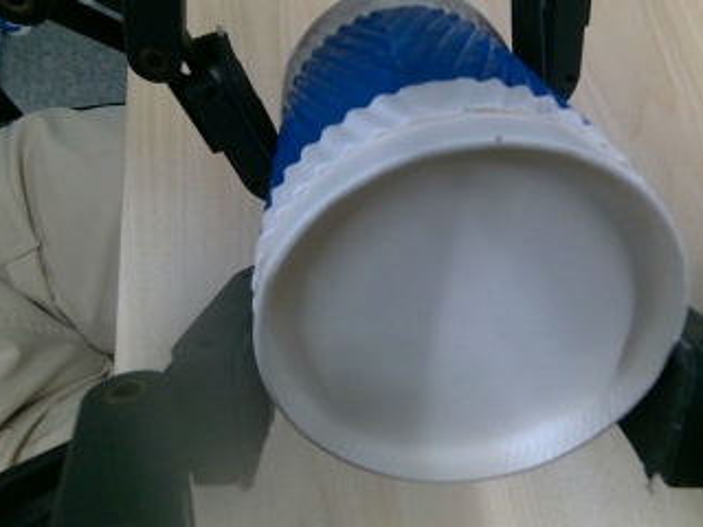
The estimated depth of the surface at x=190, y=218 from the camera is 22.0 centimetres.
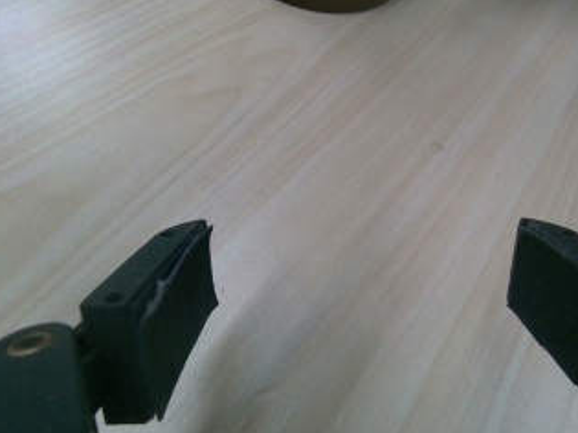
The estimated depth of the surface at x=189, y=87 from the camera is 18.2 centimetres.
